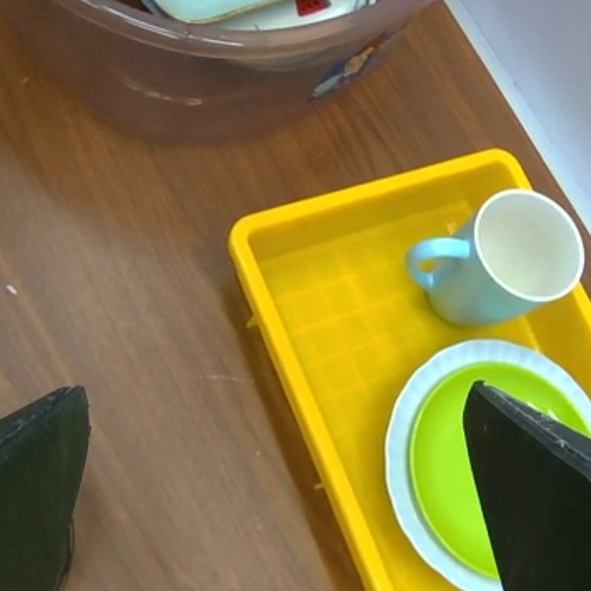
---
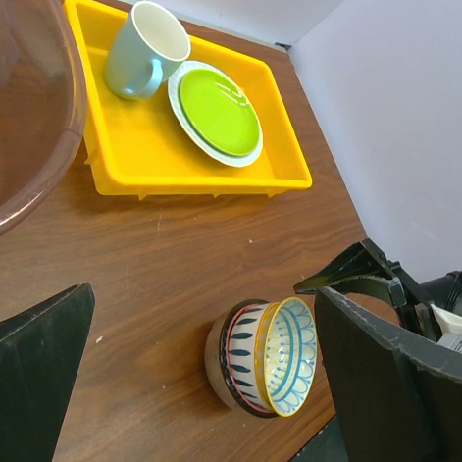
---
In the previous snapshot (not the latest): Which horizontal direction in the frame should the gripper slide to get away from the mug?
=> left
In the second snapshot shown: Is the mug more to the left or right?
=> left
